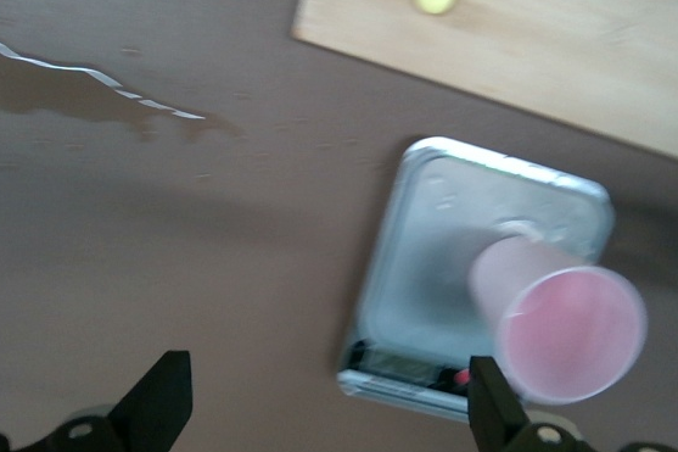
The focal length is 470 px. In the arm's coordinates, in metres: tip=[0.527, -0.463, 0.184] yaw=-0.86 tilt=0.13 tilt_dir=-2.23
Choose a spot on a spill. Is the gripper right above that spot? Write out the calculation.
Spill: pixel (22, 84)
Where the gripper would land: (339, 231)
Gap right in the picture ≈ -0.215 m
Gap up in the picture ≈ 0.111 m
Picture right, in the arm's axes = (cos(yaw), sin(yaw)) = (cos(-0.86), sin(-0.86)) = (0.652, -0.758)
Picture up, in the arm's axes = (-sin(yaw), cos(yaw)) = (0.758, 0.652)
Move = gap right × picture right + gap up × picture up = -0.215 × (0.652, -0.758) + 0.111 × (0.758, 0.652) = (-0.056, 0.235) m
Target = tip + move = (0.527, -0.463) + (-0.056, 0.235) = (0.471, -0.228) m
Distance to move = √((-0.056)² + 0.235²) = 0.242 m
Lined up (within 0.02 m)? 0.242 ≥ 0.02, so no
